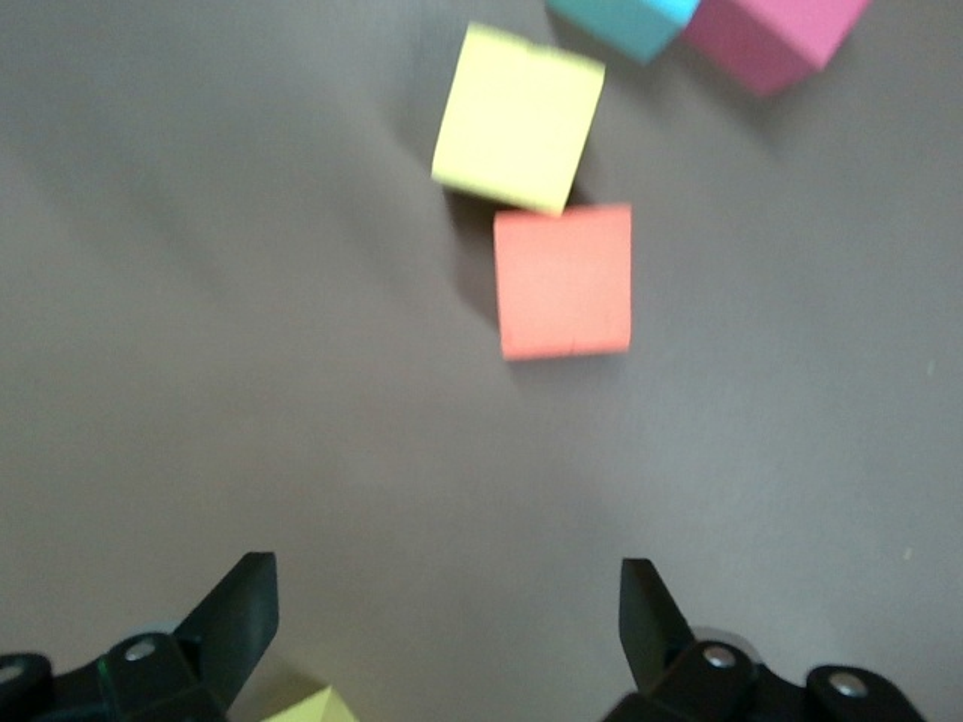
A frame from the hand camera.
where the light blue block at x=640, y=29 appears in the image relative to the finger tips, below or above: above
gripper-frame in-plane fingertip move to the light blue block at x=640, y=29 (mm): 80 to the right, then 206 up
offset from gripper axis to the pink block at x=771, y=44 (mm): 133 to the right, then 194 up
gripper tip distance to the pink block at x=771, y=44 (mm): 257
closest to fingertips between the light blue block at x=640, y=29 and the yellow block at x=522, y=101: yellow block
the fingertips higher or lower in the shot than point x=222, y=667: higher
